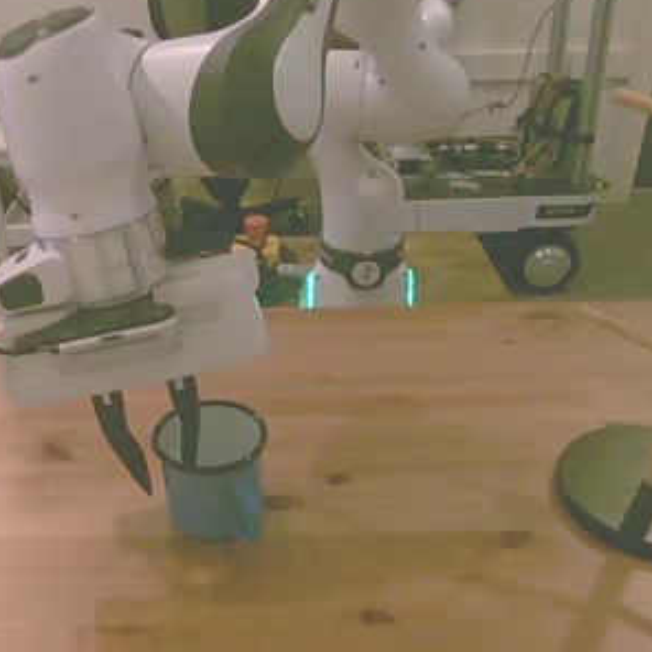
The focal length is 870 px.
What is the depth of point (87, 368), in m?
0.635
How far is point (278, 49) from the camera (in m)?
0.551
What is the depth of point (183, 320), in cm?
62.4
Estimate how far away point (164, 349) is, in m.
0.631
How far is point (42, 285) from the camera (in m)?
0.588
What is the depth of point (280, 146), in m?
0.562
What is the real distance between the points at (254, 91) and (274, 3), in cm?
7.8
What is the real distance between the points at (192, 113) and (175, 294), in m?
0.125
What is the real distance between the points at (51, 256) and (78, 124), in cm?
9.1
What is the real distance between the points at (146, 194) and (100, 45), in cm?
10.0
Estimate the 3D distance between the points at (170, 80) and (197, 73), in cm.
2.2
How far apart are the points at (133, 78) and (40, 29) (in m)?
0.080
